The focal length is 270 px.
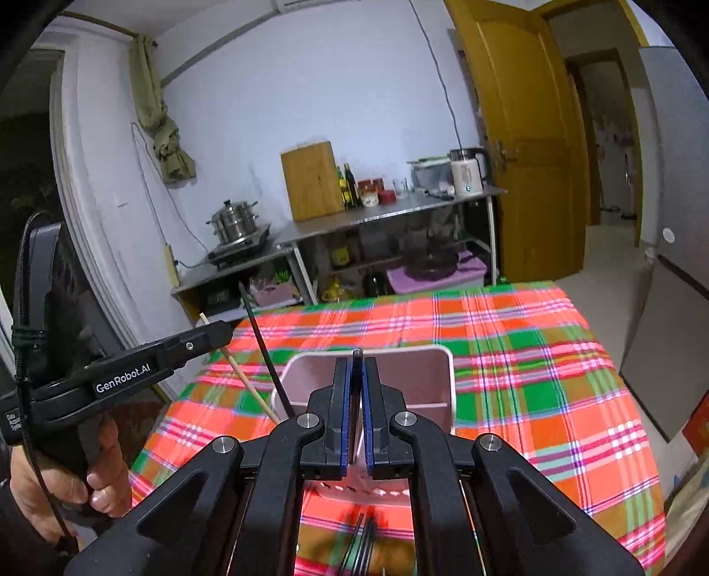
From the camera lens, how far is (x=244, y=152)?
1424 millimetres

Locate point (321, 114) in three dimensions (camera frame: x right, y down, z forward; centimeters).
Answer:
(-18.2, -108.7, 135.8)

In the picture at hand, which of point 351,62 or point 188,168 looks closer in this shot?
point 351,62

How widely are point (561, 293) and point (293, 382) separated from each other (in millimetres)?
522

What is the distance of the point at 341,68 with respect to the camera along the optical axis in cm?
121.8

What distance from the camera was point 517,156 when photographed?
1167 mm

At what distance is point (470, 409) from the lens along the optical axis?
0.295 metres

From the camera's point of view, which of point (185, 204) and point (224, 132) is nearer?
point (224, 132)

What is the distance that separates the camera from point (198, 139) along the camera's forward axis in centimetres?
133.6

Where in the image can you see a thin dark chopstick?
[356,355]

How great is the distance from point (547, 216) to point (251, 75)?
205.3 cm

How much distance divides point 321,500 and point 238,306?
1.338 meters

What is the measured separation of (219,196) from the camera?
5.018ft

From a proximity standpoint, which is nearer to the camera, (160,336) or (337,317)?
(337,317)

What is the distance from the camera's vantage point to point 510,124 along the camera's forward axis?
42.89 inches

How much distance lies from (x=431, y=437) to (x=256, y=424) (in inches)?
14.26

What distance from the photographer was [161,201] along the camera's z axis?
124.4 centimetres

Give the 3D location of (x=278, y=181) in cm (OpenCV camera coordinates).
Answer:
(-45.2, -71.0, 153.0)
